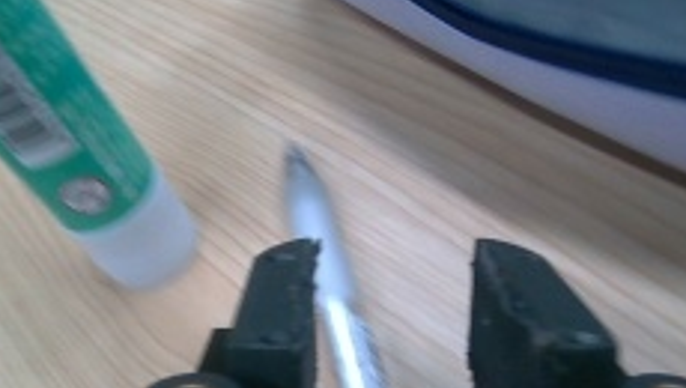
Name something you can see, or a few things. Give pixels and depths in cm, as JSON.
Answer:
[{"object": "pen", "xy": [344, 323], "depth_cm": 13.9}]

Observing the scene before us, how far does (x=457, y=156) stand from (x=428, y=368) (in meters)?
0.06

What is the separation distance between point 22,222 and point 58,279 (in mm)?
29

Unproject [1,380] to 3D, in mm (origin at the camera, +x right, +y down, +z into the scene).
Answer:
(-84, 46, 155)

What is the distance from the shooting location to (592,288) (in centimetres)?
13.5

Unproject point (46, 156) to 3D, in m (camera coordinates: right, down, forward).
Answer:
(-0.057, -0.007, 0.124)

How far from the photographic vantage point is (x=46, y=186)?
5.09 inches

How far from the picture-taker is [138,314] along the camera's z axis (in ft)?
0.52

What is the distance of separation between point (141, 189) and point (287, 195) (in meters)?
0.04

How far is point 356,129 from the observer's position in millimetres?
181

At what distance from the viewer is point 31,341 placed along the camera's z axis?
0.16m

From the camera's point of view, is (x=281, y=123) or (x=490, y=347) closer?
(x=490, y=347)

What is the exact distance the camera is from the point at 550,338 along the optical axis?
0.229 ft

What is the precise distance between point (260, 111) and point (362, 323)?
81 mm

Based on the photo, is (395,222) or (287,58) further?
(287,58)

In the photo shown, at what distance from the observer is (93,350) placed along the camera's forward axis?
0.15 metres

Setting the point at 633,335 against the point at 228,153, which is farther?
the point at 228,153

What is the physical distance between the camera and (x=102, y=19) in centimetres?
24.8
